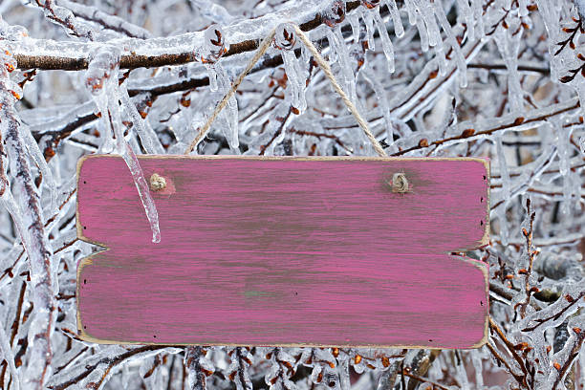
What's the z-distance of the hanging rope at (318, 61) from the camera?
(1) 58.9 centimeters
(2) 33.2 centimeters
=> (1)
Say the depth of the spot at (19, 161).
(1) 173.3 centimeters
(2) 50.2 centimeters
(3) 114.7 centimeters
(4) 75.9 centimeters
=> (2)
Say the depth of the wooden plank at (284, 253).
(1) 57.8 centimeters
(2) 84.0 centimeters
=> (1)
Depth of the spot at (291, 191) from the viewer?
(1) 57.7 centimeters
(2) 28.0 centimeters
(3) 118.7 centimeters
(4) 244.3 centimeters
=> (1)
